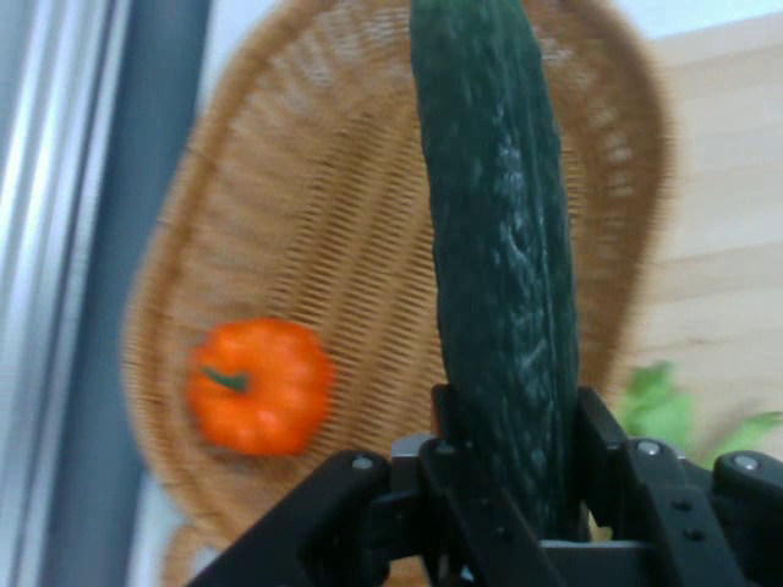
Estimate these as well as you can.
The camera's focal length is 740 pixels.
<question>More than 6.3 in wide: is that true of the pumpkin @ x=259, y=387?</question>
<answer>no</answer>
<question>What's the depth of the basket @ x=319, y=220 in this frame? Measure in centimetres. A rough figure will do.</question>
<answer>48 cm</answer>
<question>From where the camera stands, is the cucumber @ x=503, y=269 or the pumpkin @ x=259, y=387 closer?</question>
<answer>the cucumber</answer>
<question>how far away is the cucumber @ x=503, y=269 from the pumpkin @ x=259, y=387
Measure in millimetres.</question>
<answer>289 mm</answer>
